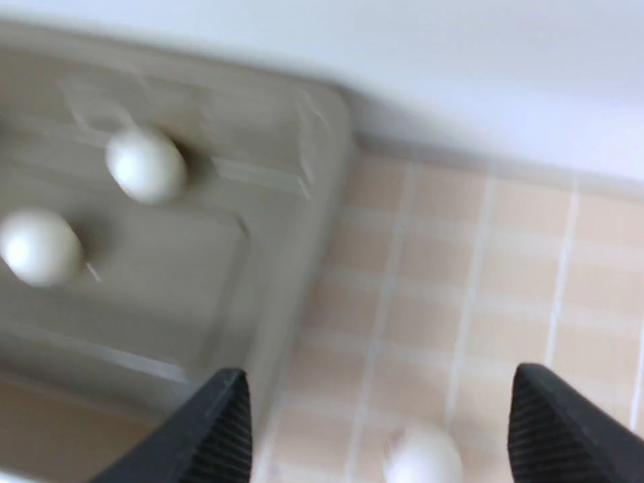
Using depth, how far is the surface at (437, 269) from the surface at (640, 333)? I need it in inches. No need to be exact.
~4 in
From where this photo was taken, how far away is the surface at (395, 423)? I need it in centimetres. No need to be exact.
Around 33 cm.
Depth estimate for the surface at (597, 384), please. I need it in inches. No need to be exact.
12 in from the camera.
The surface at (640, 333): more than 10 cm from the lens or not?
Yes
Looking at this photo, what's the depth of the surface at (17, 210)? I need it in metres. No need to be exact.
Approximately 0.39 m.
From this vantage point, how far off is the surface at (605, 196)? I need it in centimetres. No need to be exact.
Around 33 cm.
